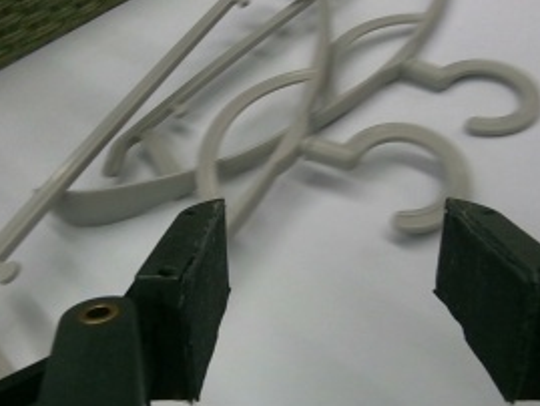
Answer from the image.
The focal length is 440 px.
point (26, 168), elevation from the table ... 0.0 centimeters
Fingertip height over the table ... 7.9 centimeters
